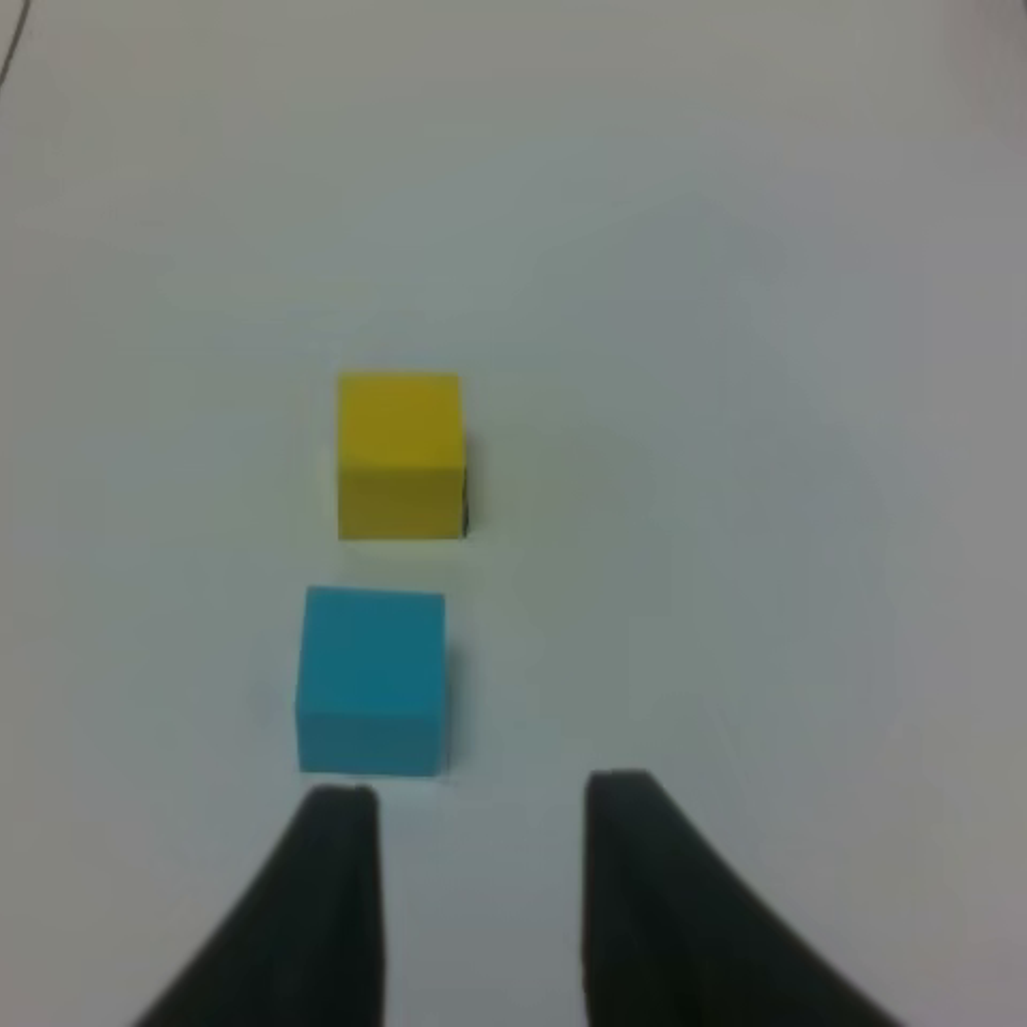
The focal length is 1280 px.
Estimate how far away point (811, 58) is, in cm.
61.2
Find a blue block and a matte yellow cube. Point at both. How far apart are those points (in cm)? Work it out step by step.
Blue block: at (373, 664), depth ≈ 36.3 cm
Matte yellow cube: at (403, 433), depth ≈ 41.2 cm
Difference in the image plane ≈ 6.9 cm
Depth difference = 41.2 - 36.3 = 4.9 cm
Total distance = sqrt(difference in the image plane^2 + depth difference^2) = sqrt(6.9^2 + 4.9^2) = 8.5 cm
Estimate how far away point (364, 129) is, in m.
0.568
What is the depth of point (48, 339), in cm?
48.4
